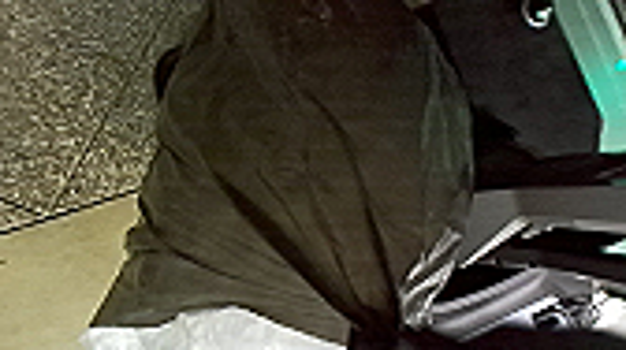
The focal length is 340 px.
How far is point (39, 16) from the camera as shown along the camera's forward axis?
2.125 feet

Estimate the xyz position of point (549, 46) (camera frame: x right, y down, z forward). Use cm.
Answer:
(39.1, -21.2, 55.6)

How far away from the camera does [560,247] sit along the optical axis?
0.850 ft

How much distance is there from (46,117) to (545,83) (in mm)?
884

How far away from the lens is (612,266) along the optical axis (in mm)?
222

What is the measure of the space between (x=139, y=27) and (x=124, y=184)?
0.319 meters

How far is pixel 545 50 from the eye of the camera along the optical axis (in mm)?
554

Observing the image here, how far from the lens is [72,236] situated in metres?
0.633

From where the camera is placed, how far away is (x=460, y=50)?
0.519m

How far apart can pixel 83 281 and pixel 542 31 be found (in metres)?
0.922

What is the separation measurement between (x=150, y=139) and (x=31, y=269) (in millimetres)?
315

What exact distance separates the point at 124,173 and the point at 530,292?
0.714 m

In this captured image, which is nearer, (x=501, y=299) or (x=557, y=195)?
(x=557, y=195)

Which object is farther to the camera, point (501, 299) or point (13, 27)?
point (13, 27)

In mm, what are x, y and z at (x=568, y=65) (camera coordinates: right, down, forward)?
(425, -183, 560)

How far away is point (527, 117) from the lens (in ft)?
1.708

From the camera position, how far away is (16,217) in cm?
61.5

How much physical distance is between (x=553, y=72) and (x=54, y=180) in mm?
900

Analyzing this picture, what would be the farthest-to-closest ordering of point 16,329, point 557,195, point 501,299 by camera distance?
point 16,329 > point 501,299 > point 557,195

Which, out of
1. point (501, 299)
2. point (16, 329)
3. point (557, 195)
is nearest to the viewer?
point (557, 195)

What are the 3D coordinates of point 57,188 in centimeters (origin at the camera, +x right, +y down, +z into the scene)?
(-47.9, 2.5, 63.3)

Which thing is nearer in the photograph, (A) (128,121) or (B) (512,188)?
(B) (512,188)

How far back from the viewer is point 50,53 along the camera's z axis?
0.646 metres
